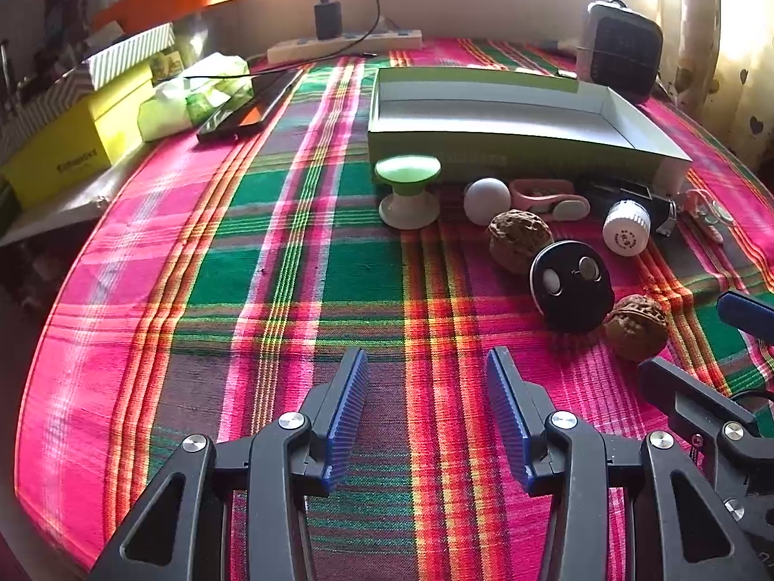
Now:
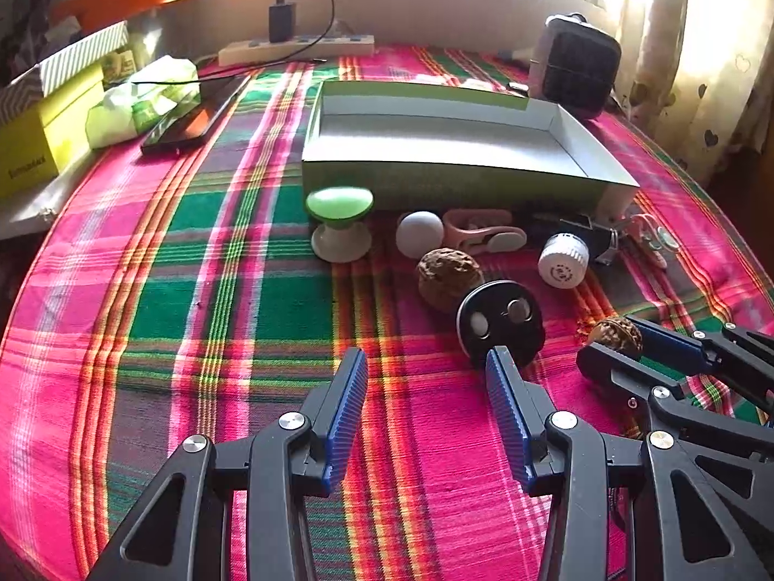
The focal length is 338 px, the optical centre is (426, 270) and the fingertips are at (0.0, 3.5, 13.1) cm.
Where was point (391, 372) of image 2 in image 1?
[464, 331]
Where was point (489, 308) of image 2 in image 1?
[560, 268]
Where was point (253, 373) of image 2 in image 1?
[319, 333]
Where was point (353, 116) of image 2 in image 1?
[410, 101]
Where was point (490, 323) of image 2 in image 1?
[561, 281]
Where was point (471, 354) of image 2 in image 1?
[545, 312]
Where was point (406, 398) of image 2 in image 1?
[479, 356]
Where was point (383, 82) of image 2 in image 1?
[438, 68]
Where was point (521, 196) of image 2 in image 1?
[581, 168]
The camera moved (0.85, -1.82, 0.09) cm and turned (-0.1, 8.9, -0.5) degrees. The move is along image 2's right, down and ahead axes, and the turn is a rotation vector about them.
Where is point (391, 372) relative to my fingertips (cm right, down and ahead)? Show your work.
In image 1: (464, 331)
Lens distortion: small
Without the rotation = (464, 331) rotated by (0.1, -8.9, 0.5) degrees = (411, 330)
Disparity in y = 330 - 372 = -42 px
Pixels from centre = 330 - 270 = 60 px
Depth = (focal length * move down - pixels from centre * move ahead) / disparity = (338 * (-1.82) - 60 * 0.09) / (-42) = (-615.16 - 5.4) / (-42) = -620.56 / (-42) = 14.8 cm
Right of the camera = (x - centre x) * depth / focal length = (391 - 426) * 14.8 / 338 = -1.5 cm
Down from the camera = (y - centre y) * depth / focal length = (372 - 270) * 14.8 / 338 = 4.5 cm
From the fingertips = (right, down, depth) - fingertips = (-1.5, 4.5, 14.8) - (0.0, 3.5, 13.1) = (-1.5, 1.0, 1.7) cm
Is that point where the fingertips would close? maybe
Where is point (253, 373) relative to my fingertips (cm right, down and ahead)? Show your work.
In image 1: (319, 333)
Lens distortion: too large to triangulate
Estimated depth ~ 12.6 cm
Right of the camera ~ -7.4 cm
Down from the camera ~ 4.4 cm
From the fingertips = (right, down, depth) - fingertips = (-7.4, 4.4, 12.6) - (0.0, 3.5, 13.1) = (-7.4, 0.9, -0.5) cm
Is that point where the fingertips would close? no
